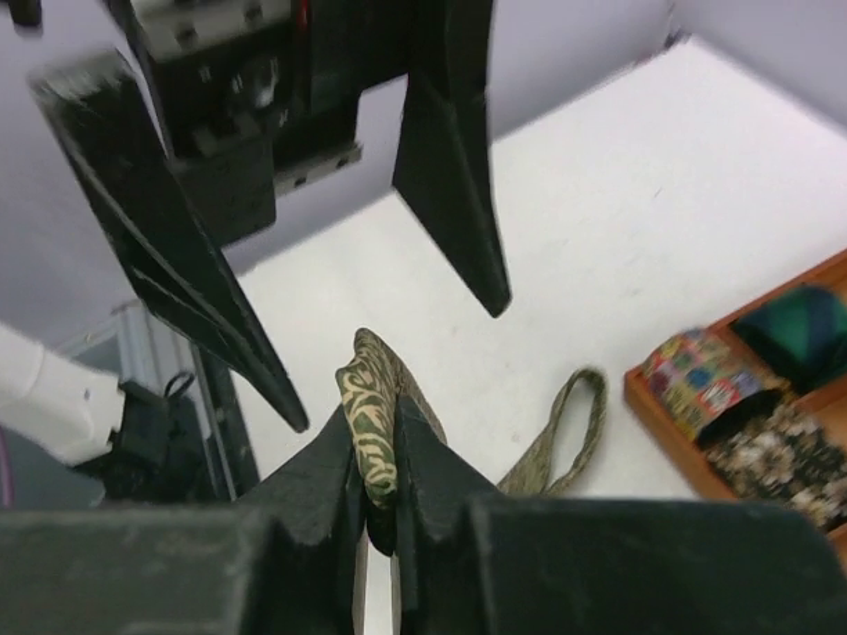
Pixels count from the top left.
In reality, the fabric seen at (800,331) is 0.07 metres wide.
